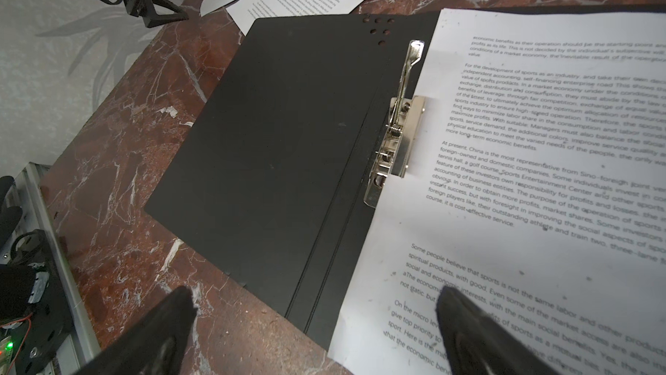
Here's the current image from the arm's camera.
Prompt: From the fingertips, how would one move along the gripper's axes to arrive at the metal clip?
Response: right by 0.084 m; up by 0.024 m; forward by 0.147 m

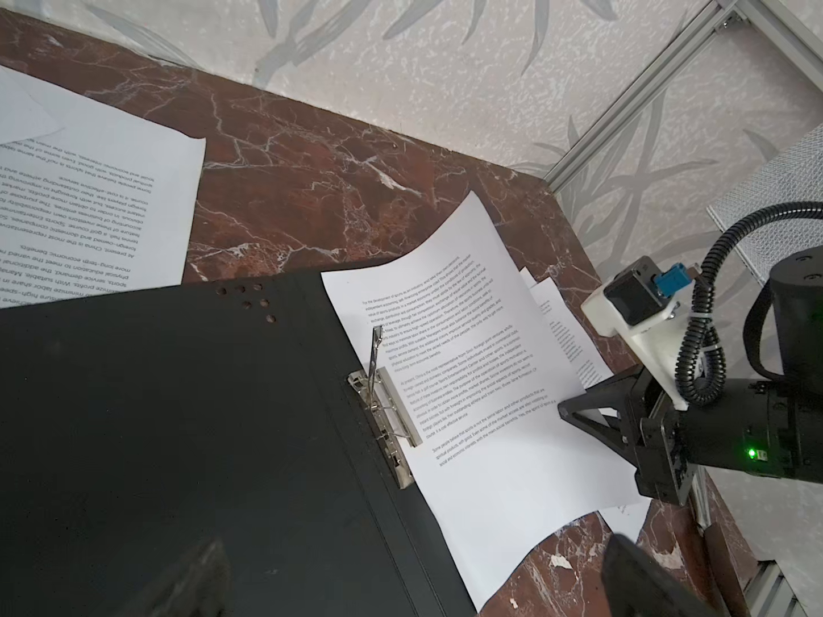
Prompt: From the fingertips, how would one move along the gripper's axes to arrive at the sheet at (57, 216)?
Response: left by 0.247 m; up by 0.039 m; forward by 0.218 m

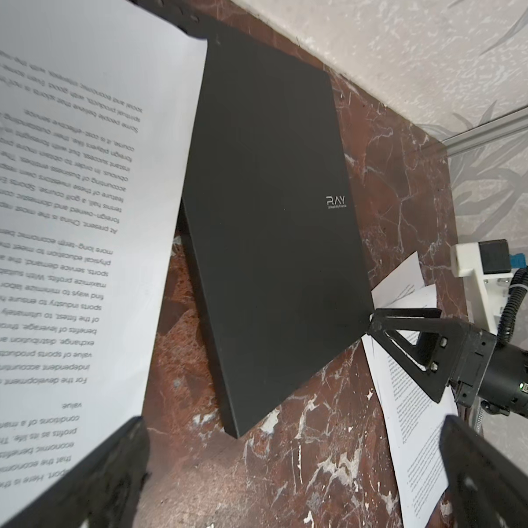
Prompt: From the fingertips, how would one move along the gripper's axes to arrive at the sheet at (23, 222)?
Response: left by 0.146 m; up by 0.033 m; forward by 0.094 m

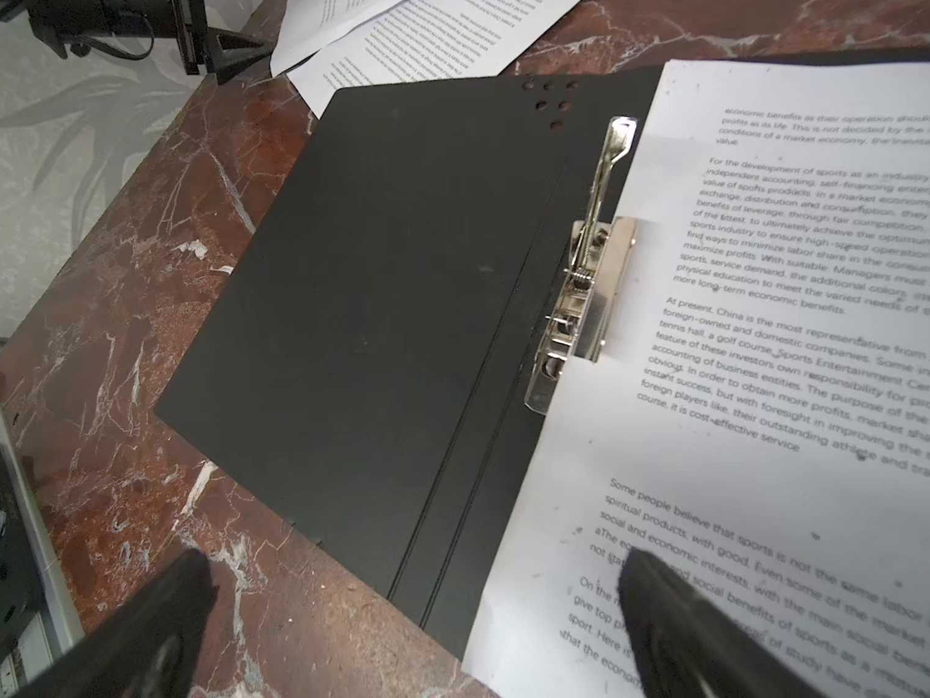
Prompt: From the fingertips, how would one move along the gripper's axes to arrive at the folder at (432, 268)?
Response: right by 0.016 m; up by 0.004 m; forward by 0.185 m

